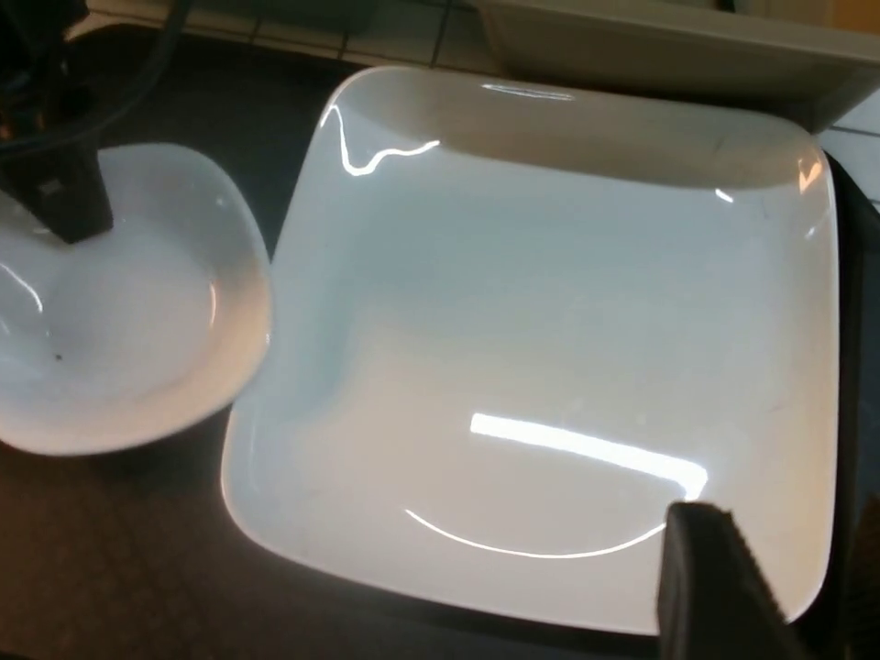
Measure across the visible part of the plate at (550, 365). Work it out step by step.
Real span ≈ 23.4 cm
Edges: (511, 616), (581, 91)
Span in the image = √((581 − 511)² + (616 − 91)²) = 530 px
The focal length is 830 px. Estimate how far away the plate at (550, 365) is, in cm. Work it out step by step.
Distance from the camera = focal length × real span / span in the image = 830 × 23.4 / 530 = 36.6 cm
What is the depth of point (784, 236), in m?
0.381
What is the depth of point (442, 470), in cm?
34.3
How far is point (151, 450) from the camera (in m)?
0.344
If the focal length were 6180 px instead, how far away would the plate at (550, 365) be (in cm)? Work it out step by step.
Distance from the camera = focal length × real span / span in the image = 6180 × 23.4 / 530 = 272.9 cm
